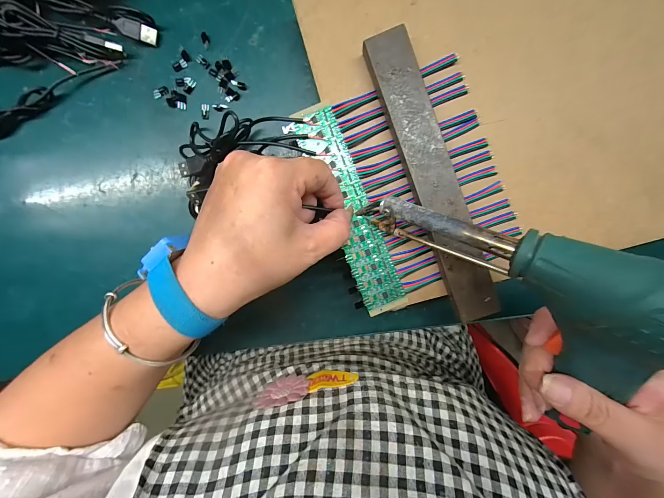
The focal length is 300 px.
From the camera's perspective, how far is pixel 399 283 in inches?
9.30

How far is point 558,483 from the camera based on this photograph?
0.183m

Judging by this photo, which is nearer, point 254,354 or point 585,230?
point 585,230

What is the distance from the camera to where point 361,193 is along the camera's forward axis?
23.2cm

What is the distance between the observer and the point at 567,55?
0.710ft

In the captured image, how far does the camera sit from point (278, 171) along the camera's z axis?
16.3 cm

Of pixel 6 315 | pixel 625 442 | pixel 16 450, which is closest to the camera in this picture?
pixel 625 442

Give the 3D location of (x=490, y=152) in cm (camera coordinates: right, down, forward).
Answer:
(11.8, -7.1, 22.4)

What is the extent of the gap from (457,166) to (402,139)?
0.050 m

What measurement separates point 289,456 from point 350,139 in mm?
213

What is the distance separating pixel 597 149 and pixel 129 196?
1.295 ft

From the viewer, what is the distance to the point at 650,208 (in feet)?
0.733

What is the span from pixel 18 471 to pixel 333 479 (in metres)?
0.191

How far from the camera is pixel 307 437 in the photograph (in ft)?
0.590

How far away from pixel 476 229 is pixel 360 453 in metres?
0.142

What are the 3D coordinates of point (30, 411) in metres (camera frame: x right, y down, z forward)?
(-0.193, 0.104, 0.193)

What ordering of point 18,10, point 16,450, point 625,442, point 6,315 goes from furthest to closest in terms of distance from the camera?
point 6,315
point 18,10
point 16,450
point 625,442

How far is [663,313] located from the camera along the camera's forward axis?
4.71 inches

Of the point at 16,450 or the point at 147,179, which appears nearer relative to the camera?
the point at 16,450

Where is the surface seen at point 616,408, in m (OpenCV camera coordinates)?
(0.151, 0.085, 0.160)

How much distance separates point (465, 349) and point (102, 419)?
33.4cm

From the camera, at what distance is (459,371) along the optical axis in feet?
1.055

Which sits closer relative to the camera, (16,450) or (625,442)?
(625,442)
